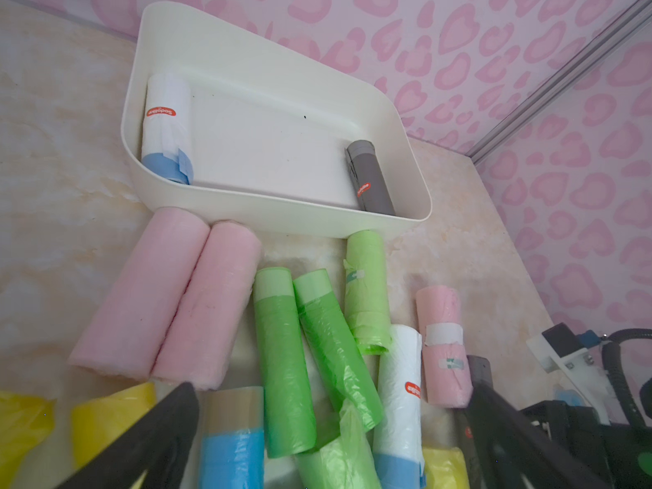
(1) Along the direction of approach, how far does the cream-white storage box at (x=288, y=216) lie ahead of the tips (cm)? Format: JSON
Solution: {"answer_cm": 21.2}
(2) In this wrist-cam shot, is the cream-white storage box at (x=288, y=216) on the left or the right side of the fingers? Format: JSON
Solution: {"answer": "left"}
